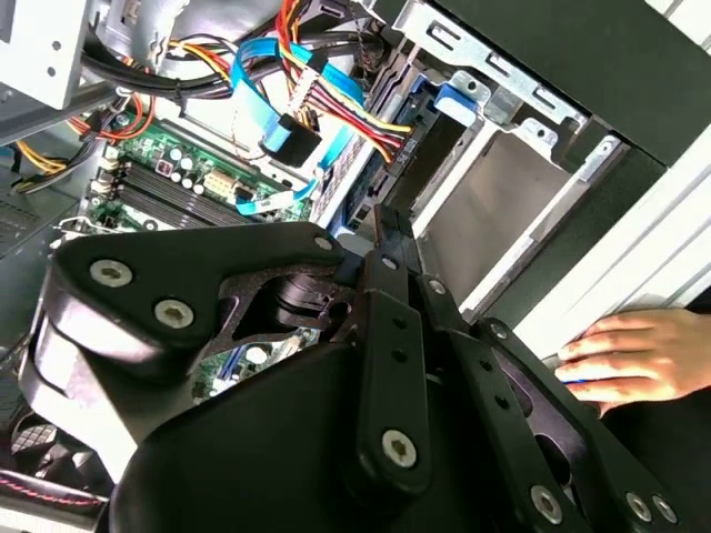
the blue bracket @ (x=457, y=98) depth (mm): 172
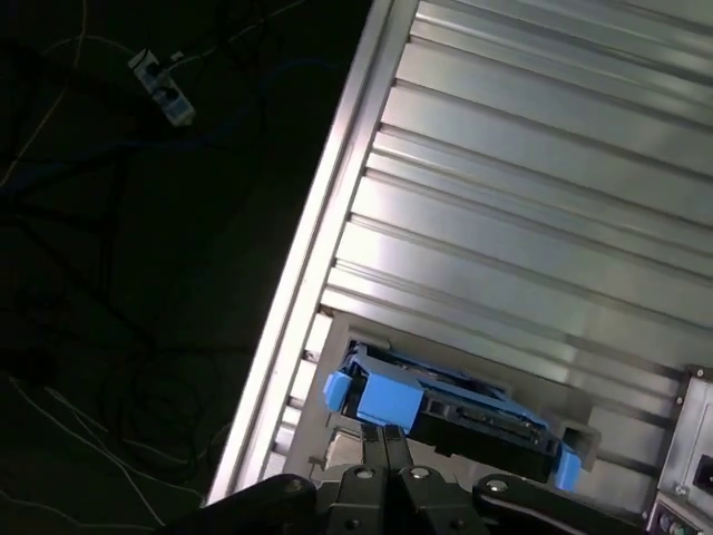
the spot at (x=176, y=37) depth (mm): 1233
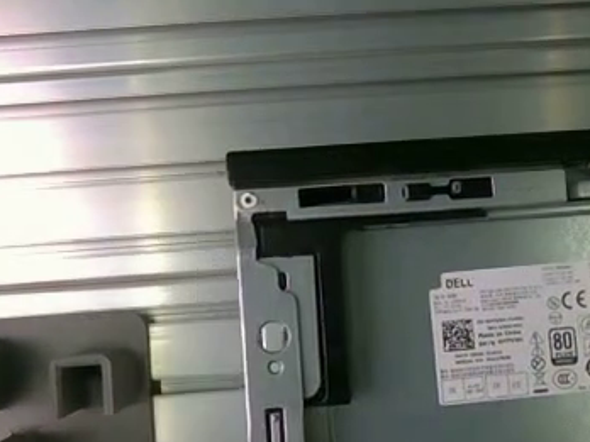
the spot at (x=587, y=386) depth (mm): 213
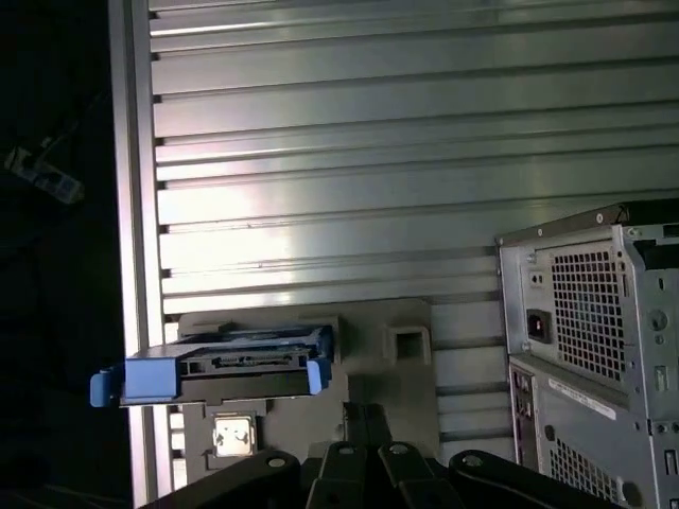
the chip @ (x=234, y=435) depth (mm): 345
